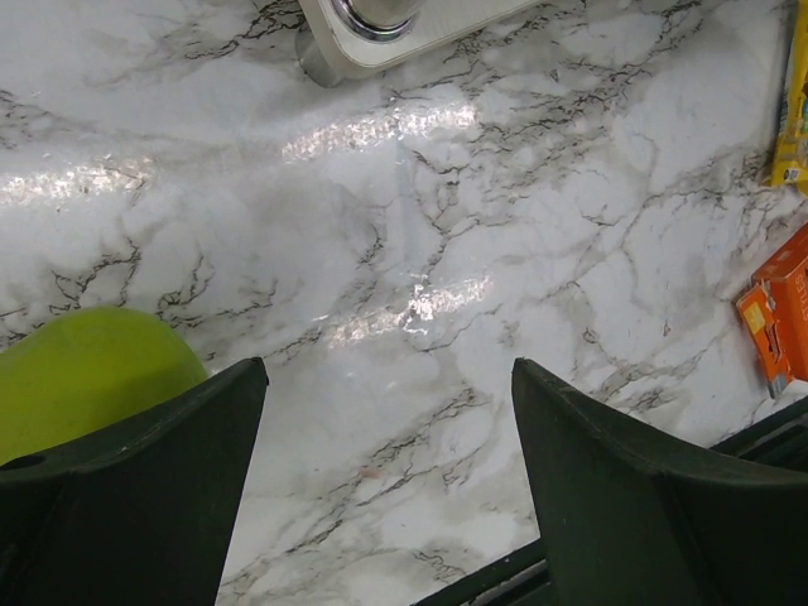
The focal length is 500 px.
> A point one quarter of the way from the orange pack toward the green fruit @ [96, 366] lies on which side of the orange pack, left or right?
Left
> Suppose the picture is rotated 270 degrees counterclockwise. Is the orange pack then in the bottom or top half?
Bottom
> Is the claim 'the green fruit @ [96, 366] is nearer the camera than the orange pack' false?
No
